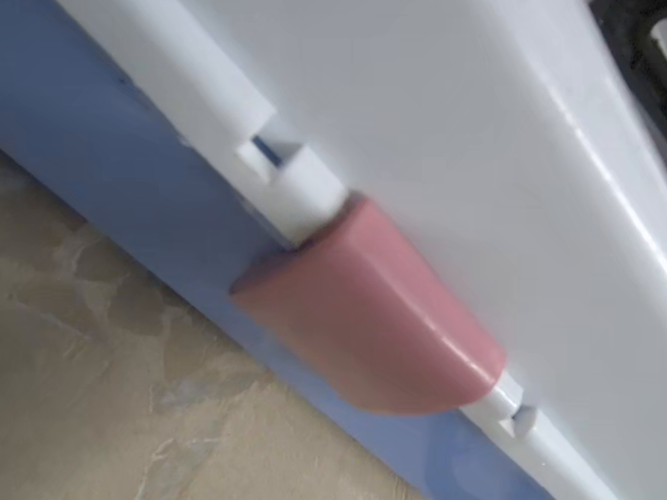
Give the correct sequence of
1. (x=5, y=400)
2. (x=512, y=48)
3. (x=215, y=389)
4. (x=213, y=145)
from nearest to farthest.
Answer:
(x=512, y=48) < (x=213, y=145) < (x=5, y=400) < (x=215, y=389)

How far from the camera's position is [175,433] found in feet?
0.533

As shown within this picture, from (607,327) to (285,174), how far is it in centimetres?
6.6

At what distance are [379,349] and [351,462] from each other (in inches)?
4.21

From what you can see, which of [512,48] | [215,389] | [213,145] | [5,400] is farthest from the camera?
[215,389]

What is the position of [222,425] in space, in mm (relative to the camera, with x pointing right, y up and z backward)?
(-34, -54, -170)

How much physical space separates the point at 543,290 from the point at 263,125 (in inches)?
2.26

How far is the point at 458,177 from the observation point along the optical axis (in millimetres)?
84

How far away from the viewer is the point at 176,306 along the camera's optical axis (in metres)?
0.173

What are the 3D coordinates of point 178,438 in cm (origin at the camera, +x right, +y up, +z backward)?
(-4.5, -5.5, -16.3)

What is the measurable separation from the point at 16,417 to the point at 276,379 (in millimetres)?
71

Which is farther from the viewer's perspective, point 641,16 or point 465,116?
point 641,16

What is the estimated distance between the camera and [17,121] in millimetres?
137

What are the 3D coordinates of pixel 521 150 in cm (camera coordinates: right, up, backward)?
(3.0, 1.5, -7.7)

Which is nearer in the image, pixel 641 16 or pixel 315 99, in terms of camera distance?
pixel 315 99

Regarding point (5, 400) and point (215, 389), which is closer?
point (5, 400)

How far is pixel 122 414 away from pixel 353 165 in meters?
0.108

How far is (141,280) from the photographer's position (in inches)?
6.68

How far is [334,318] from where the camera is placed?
0.338ft

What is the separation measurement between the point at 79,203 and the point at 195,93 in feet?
0.243

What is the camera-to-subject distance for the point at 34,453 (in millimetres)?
144

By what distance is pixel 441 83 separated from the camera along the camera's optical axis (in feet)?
0.253

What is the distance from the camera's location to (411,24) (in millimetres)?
74
